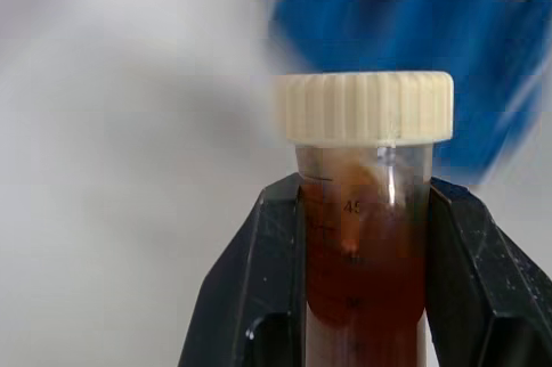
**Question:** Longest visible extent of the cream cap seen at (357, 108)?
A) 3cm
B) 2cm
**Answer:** A)

